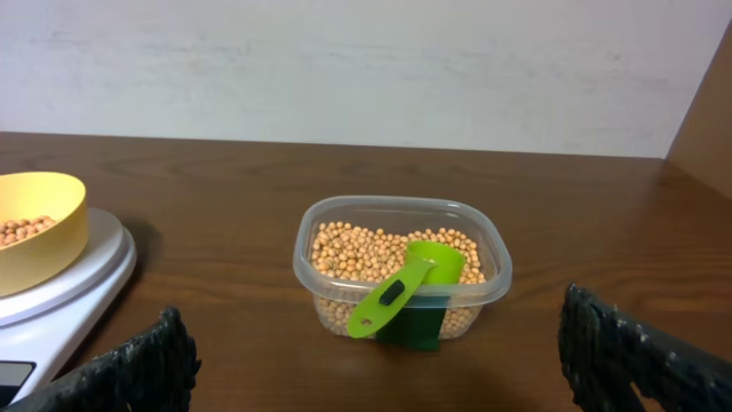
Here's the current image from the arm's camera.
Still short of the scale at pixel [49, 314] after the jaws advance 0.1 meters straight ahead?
yes
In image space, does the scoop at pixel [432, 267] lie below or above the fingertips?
above
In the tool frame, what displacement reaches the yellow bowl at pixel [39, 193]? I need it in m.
0.284 meters to the left, 0.054 meters down and 0.221 meters forward
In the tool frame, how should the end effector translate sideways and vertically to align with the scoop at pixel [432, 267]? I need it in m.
0.051 meters to the right and 0.087 meters down
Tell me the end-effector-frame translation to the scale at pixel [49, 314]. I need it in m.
0.230 meters to the left, 0.114 meters down and 0.138 meters forward
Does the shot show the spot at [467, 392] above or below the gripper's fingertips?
below
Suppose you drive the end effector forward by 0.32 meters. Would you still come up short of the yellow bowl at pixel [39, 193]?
no
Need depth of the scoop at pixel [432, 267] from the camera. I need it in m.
roughly 0.277 meters
